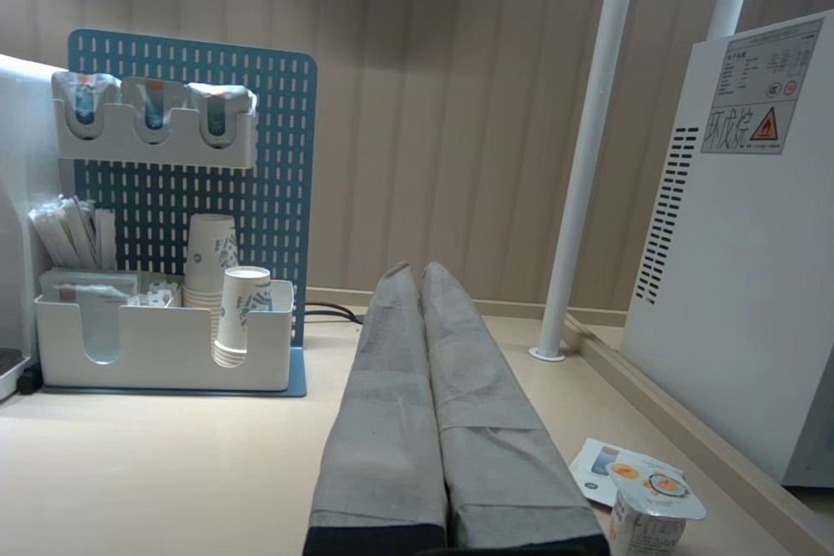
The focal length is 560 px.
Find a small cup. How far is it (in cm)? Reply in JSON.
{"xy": [246, 287], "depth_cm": 63.4}
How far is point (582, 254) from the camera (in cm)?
104.7
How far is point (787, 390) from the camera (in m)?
0.543
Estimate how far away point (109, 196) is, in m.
0.695
